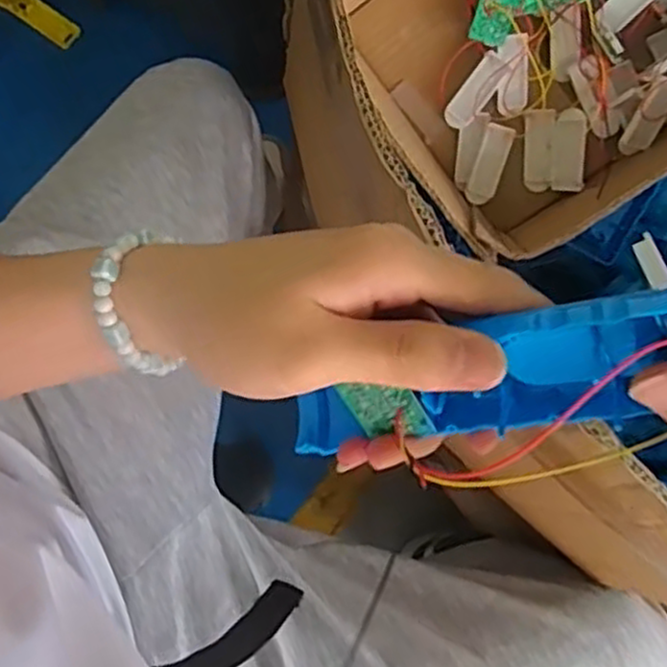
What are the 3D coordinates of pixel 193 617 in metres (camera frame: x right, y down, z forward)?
(-0.087, 0.173, 0.487)

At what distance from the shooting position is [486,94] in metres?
0.503

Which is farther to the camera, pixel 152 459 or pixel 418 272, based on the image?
pixel 152 459

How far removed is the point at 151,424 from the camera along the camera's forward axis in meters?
0.507

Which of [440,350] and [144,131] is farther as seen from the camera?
[144,131]

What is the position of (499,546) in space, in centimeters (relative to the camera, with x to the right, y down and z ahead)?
(13.9, 17.6, 66.7)

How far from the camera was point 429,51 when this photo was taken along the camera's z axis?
51.8cm

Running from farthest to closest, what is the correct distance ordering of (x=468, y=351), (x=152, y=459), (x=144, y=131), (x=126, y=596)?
(x=144, y=131), (x=152, y=459), (x=126, y=596), (x=468, y=351)

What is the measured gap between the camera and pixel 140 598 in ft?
1.493

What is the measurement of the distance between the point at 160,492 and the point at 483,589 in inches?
9.59

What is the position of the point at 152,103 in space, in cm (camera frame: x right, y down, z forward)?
(-14.4, -18.3, 57.1)

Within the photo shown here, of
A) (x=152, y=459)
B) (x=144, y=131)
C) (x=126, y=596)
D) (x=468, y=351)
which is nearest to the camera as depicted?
(x=468, y=351)

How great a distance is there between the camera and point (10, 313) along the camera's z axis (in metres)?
0.295

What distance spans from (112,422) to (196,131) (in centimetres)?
23.2

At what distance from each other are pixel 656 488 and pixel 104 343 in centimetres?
24.9

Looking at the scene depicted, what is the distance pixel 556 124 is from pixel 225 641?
400 mm

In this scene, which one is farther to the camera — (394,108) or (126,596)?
(394,108)

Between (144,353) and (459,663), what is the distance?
359 mm

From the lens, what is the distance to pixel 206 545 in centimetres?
51.7

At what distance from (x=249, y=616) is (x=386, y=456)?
27.0cm

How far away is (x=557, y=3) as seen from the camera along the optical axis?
0.480m

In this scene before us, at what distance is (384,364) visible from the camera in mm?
235

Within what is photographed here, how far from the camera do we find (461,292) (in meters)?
0.238
